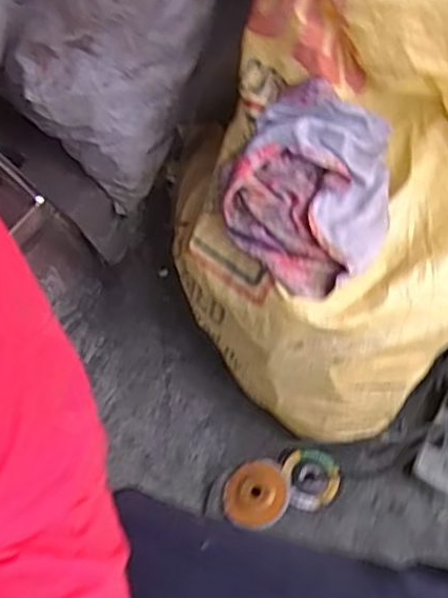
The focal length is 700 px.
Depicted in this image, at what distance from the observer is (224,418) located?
3.190 feet

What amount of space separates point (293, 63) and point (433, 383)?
1.495ft

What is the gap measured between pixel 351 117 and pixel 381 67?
0.221 feet

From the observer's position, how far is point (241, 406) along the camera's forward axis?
969mm

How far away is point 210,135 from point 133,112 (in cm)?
20.8

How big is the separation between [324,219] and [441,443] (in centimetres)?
32.7

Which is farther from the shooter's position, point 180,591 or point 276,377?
point 276,377

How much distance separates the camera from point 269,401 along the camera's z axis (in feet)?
2.896

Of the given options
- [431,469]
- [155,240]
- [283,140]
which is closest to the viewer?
[283,140]

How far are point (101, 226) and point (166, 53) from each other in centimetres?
27.6

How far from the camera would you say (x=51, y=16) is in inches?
32.96

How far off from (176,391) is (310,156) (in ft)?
1.296

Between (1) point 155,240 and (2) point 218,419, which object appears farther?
(1) point 155,240

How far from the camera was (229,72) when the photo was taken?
1308 mm

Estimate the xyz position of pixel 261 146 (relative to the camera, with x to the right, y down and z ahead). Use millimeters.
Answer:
(44, -179, 811)

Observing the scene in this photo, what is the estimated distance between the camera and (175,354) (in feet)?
3.377

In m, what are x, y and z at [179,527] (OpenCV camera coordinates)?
(-0.025, 0.130, 0.415)

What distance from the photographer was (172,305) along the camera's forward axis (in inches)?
41.75

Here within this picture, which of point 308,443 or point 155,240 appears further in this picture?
point 155,240

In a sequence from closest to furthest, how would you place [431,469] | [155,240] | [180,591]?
1. [180,591]
2. [431,469]
3. [155,240]

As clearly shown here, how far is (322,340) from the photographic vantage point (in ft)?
2.659

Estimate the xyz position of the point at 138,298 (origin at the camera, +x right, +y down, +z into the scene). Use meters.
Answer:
(-0.129, -0.003, 1.087)

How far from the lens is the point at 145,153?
3.347 feet
